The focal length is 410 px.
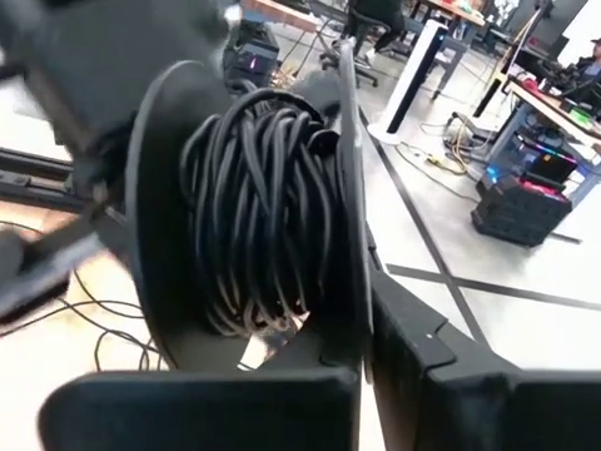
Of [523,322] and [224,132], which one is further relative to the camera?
[523,322]

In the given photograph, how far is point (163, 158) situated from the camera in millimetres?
101

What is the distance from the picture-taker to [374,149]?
304.7cm

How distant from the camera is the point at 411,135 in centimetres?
349.3

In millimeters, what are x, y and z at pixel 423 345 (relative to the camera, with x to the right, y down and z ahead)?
(20, 19, 64)

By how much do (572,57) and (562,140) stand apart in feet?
3.203

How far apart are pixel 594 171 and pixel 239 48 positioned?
2443 millimetres

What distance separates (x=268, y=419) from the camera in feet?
0.111

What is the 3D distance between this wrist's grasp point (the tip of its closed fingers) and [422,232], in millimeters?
2315

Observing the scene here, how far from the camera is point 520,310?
203.0cm

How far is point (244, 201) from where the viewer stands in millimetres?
99

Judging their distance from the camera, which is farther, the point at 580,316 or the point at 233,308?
the point at 580,316

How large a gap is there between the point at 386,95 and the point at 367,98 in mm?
306

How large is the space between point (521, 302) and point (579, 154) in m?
1.318

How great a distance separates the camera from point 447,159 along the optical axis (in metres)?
3.375

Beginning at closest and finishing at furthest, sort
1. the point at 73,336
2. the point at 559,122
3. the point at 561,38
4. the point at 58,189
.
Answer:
the point at 73,336 < the point at 58,189 < the point at 559,122 < the point at 561,38

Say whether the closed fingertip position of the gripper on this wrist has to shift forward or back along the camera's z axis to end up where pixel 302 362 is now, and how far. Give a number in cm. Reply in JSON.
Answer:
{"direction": "back", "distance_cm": 4.9}

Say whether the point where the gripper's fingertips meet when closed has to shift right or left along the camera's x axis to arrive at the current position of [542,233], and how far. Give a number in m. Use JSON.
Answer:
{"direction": "right", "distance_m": 1.574}

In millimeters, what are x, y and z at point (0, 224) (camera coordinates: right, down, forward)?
(-321, -1, 446)

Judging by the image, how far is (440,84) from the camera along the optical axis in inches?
182.34

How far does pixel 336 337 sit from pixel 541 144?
3303 millimetres

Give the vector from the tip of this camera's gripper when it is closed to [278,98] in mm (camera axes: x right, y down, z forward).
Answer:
(-23, -53, 5)

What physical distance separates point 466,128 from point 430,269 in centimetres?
216.7

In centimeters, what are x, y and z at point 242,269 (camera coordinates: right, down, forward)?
(-1.4, 1.1, 10.1)

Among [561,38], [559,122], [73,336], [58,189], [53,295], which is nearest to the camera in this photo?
[53,295]

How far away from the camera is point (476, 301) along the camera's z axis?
6.445 feet

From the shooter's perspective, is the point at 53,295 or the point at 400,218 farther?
the point at 400,218
